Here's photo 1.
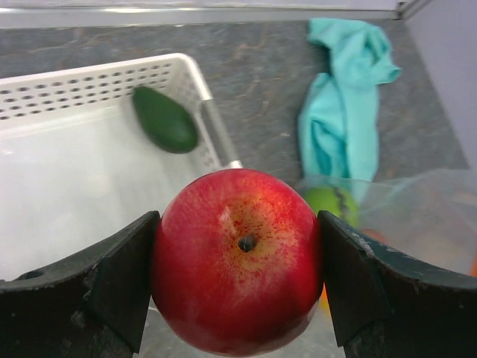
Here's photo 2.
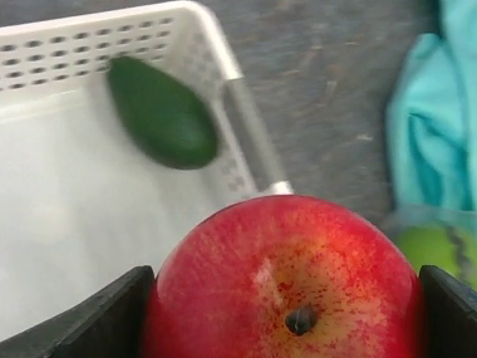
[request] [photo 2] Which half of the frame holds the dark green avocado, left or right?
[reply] Left
